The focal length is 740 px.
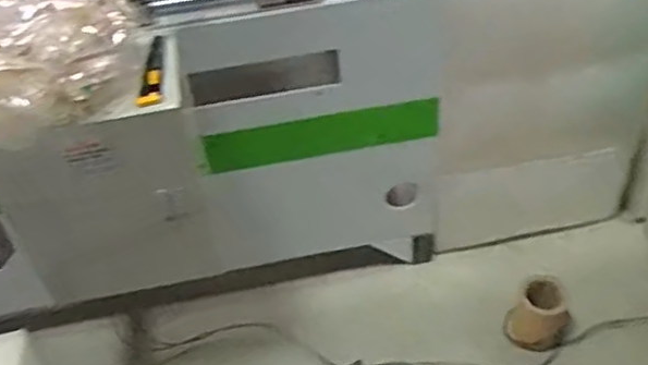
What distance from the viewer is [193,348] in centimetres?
162.2

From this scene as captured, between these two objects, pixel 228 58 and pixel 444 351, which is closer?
pixel 228 58

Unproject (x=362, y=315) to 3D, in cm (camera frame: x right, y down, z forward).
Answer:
(8.8, 30.5, 170.6)

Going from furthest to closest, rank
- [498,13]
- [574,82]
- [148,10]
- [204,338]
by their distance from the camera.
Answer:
[204,338], [574,82], [498,13], [148,10]

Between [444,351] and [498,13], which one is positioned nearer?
[498,13]

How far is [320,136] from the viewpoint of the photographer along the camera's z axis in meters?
1.43

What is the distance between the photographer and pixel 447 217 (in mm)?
1654

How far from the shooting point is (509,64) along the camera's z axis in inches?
54.69

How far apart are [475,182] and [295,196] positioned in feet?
1.30

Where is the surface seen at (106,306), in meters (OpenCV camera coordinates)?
(-0.489, 0.278, 1.677)

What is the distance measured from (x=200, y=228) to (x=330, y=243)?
18.80 inches

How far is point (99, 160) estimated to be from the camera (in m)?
1.16

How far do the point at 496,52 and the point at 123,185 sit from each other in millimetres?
707

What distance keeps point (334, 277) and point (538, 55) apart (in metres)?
0.71

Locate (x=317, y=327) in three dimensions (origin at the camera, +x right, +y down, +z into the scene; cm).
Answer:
(-1.5, 33.1, 169.6)

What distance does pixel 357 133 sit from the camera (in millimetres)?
1439

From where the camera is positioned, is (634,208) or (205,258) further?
(634,208)

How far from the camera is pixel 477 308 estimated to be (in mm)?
1681

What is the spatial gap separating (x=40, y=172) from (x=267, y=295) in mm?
652

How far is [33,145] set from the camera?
3.454ft

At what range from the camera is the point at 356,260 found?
1746 millimetres

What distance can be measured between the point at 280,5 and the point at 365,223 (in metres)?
0.58

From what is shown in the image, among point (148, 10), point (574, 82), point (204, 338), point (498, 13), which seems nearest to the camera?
point (148, 10)
